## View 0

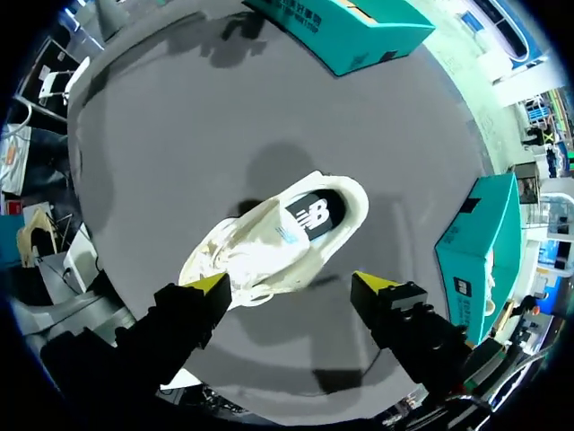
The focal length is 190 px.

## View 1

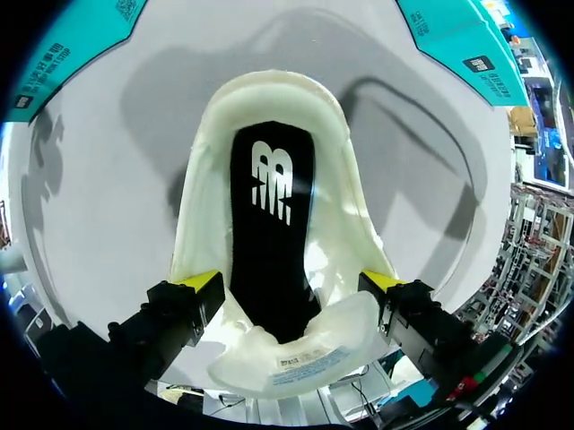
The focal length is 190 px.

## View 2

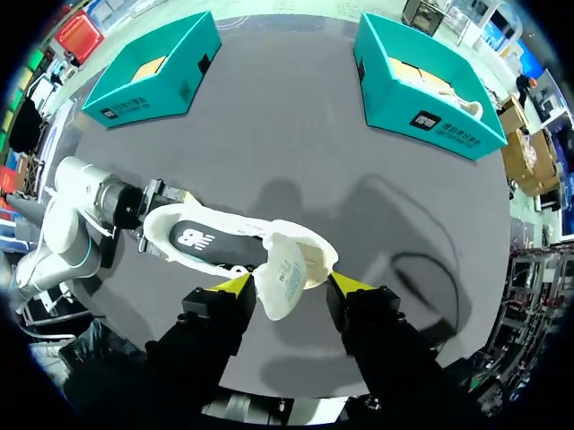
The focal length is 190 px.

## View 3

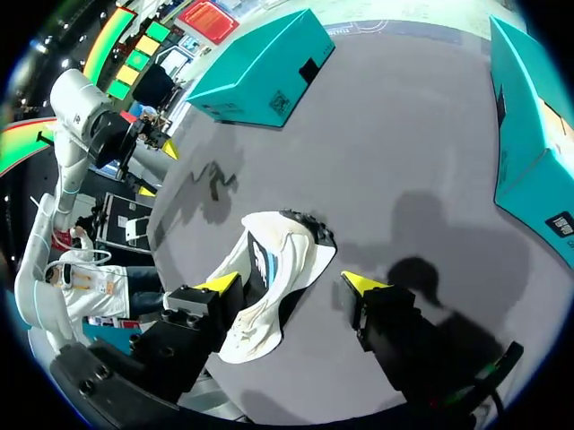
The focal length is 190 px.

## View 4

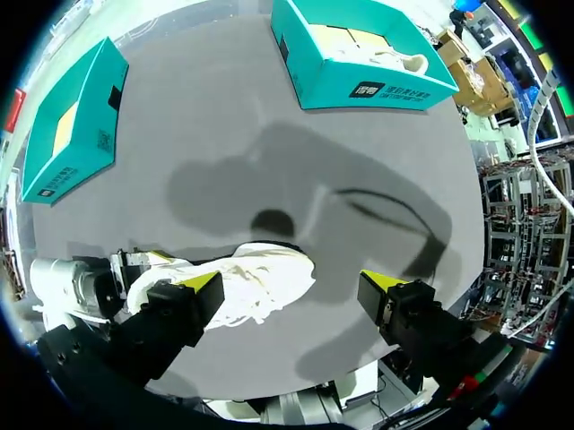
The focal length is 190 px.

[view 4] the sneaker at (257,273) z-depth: 23.2 cm
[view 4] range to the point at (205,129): 29.3 cm
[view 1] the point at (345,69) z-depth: 15.8 cm
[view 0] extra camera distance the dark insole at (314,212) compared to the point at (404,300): 18.4 cm
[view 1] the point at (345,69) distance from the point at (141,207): 25.5 cm
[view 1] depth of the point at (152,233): 15.7 cm
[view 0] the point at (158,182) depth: 25.8 cm
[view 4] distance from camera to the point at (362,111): 34.4 cm
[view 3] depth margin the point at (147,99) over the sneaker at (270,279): 372.4 cm
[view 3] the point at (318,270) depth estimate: 24.3 cm
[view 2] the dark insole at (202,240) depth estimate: 27.4 cm
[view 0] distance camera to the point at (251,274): 19.5 cm
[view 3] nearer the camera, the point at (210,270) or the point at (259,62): the point at (259,62)
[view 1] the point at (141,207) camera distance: 14.9 cm
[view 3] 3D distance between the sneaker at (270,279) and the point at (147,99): 673.1 cm
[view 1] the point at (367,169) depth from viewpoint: 18.7 cm
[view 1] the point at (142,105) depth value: 12.6 cm
